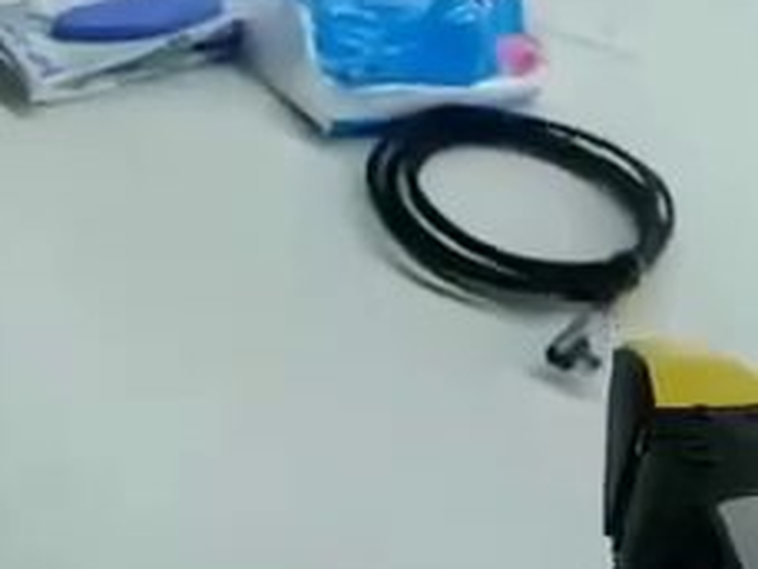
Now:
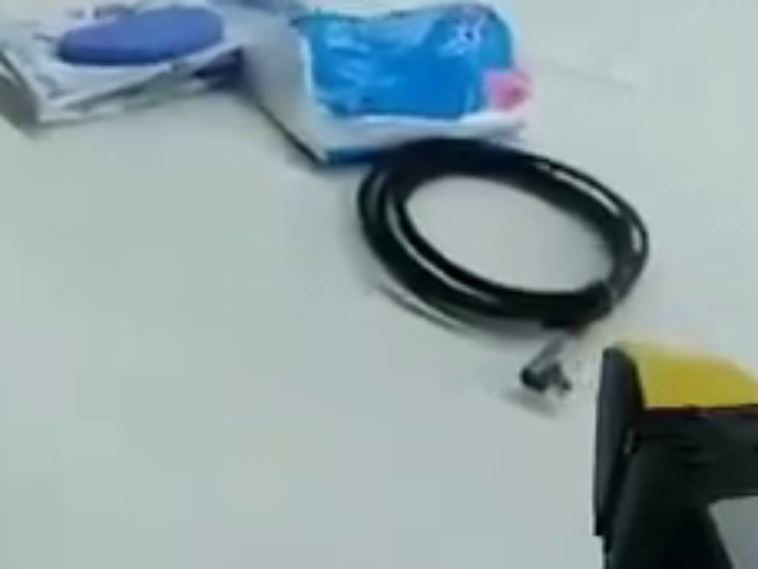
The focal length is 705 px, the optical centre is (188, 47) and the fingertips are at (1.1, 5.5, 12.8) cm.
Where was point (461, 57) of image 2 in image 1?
[471, 23]
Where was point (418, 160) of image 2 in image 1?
[430, 130]
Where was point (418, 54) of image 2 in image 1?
[426, 20]
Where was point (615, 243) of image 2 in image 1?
[640, 211]
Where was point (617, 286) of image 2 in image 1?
[643, 255]
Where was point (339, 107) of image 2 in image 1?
[343, 76]
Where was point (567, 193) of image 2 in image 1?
[588, 161]
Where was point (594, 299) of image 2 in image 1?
[621, 269]
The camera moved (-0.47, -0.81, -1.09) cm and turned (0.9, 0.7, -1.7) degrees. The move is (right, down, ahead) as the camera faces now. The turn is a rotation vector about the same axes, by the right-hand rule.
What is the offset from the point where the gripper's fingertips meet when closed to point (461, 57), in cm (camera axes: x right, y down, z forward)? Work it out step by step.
Match in image 1: (471, 23)
Lens distortion: too large to triangulate
Depth ≈ 35.1 cm
Right of the camera ≈ 14.4 cm
Down from the camera ≈ 0.6 cm
Offset = (right, down, depth) - fingertips = (14.4, 0.6, 35.1) - (1.1, 5.5, 12.8) = (13.3, -4.9, 22.3) cm
Between the fingers? no
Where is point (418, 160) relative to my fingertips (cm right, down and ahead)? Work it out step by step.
Match in image 1: (430, 130)
Lens distortion: too large to triangulate
Depth ≈ 32.0 cm
Right of the camera ≈ 11.0 cm
Down from the camera ≈ 5.4 cm
Offset = (right, down, depth) - fingertips = (11.0, 5.4, 32.0) - (1.1, 5.5, 12.8) = (9.9, -0.1, 19.2) cm
Between the fingers? no
